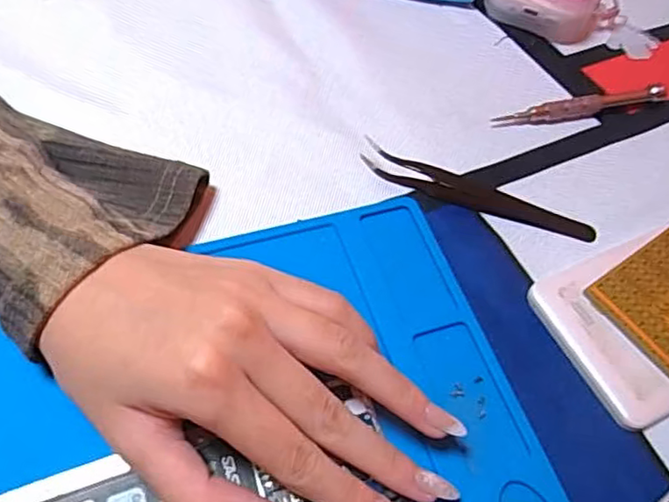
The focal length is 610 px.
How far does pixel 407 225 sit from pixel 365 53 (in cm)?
12.6

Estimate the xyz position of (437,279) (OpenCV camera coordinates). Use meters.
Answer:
(0.045, 0.013, 0.266)

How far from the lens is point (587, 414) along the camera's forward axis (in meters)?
0.238

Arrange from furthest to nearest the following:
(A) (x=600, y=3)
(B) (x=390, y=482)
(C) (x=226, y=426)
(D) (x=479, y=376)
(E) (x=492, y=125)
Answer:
1. (A) (x=600, y=3)
2. (E) (x=492, y=125)
3. (D) (x=479, y=376)
4. (B) (x=390, y=482)
5. (C) (x=226, y=426)

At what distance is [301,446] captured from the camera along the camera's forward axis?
193 millimetres

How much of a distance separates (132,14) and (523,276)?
267 mm

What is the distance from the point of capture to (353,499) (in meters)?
0.198

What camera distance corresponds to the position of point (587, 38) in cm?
37.4

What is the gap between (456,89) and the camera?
1.109 feet

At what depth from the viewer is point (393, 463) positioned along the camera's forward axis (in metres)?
0.206

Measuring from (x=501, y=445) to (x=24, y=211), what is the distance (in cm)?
19.7

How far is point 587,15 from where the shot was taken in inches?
14.31

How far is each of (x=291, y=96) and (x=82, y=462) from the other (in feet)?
0.671

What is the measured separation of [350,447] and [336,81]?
20.8 cm

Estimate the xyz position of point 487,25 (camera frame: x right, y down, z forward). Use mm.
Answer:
(95, -140, 375)

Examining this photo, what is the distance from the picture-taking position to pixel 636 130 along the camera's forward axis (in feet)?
1.075

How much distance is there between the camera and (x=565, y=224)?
29.0cm

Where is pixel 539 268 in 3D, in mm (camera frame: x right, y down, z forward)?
(93, 8, 274)

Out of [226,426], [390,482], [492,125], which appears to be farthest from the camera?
[492,125]

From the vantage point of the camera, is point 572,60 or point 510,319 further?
point 572,60

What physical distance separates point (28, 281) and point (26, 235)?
19 millimetres

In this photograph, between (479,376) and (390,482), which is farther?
(479,376)
